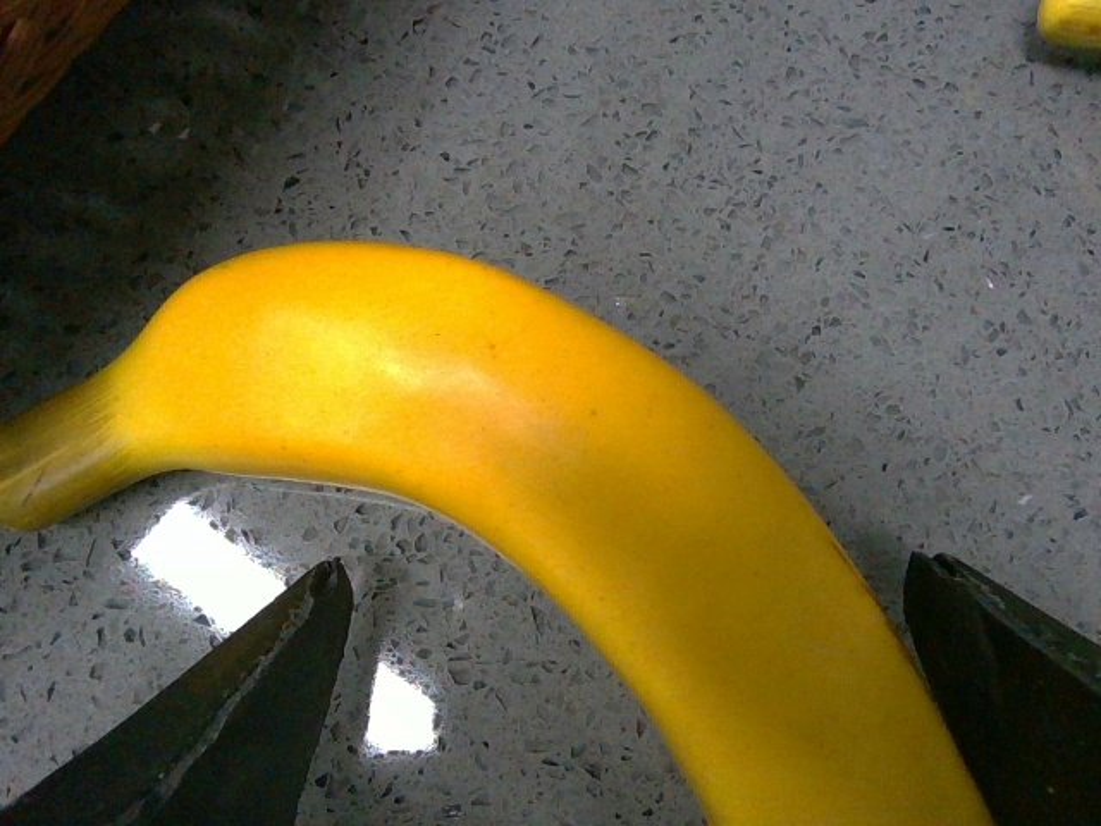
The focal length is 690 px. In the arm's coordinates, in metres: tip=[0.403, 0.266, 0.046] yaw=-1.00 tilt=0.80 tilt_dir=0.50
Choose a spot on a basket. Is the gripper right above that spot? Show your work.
Basket: at (43, 33)
Spot straight below the gripper: (605, 575)
Error right in the image: about -0.093 m
Error up in the image: about 0.083 m
Image right, in the arm's axes = (cos(yaw), sin(yaw)) = (cos(-1.00), sin(-1.00)) = (0.540, -0.841)
Image up, in the arm's axes = (-sin(yaw), cos(yaw)) = (0.841, 0.540)
Move = error right * image right + error up * image up = -0.093 * (0.540, -0.841) + 0.083 * (0.841, 0.540) = (0.020, 0.123) m
Goal = tip + move = (0.403, 0.266) + (0.020, 0.123) = (0.423, 0.389) m
Length of the move = sqrt(0.020^2 + 0.123^2) = 0.125 m
Lined up (within 0.02 m)? 0.125 >= 0.02, so no
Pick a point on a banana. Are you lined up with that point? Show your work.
Banana: at (422, 377)
Spot straight below the gripper: (605, 575)
Error right in the image: about -0.026 m
Error up in the image: about 0.021 m
Image right, in the arm's axes = (cos(yaw), sin(yaw)) = (cos(-1.00), sin(-1.00)) = (0.540, -0.841)
Image up, in the arm's axes = (-sin(yaw), cos(yaw)) = (0.841, 0.540)
Move = error right * image right + error up * image up = -0.026 * (0.540, -0.841) + 0.021 * (0.841, 0.540) = (0.004, 0.033) m
Goal = tip + move = (0.403, 0.266) + (0.004, 0.033) = (0.407, 0.299) m
Length of the move = sqrt(0.004^2 + 0.033^2) = 0.033 m
Lined up (within 0.02 m)? 0.033 >= 0.02, so no
